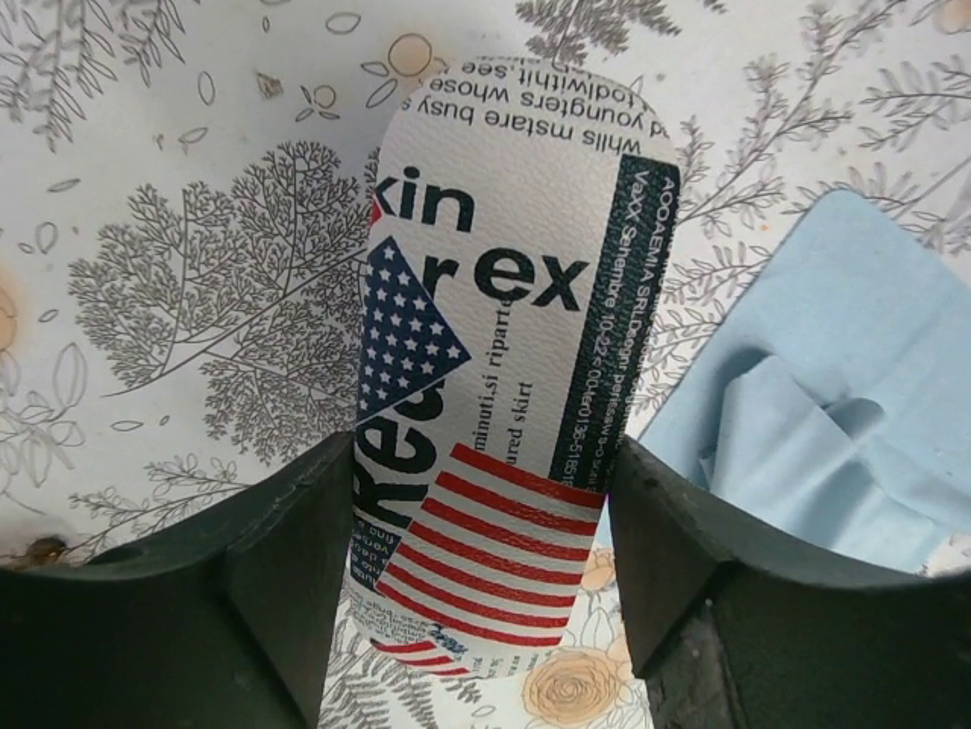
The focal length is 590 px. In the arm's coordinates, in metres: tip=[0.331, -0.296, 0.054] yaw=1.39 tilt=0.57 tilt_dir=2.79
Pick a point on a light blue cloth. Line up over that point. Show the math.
Light blue cloth: pixel (821, 410)
Going straight down, the gripper lands at: (480, 446)
Error right in the image ≈ 0.115 m
Error up in the image ≈ -0.005 m (measured parallel to the ground, though from here the point appears above the landing spot)
Image right, in the arm's axes = (cos(yaw), sin(yaw)) = (cos(1.39), sin(1.39)) = (0.180, 0.984)
Image up, in the arm's axes = (-sin(yaw), cos(yaw)) = (-0.984, 0.180)
Move = error right × image right + error up × image up = 0.115 × (0.180, 0.984) + (-0.005) × (-0.984, 0.180) = (0.026, 0.112) m
New position = tip + move = (0.331, -0.296) + (0.026, 0.112) = (0.357, -0.184) m
Length of the move = √(0.026² + 0.112²) = 0.115 m
Lined up to begin with (within 0.02 m)? 0.115 ≥ 0.02, so no
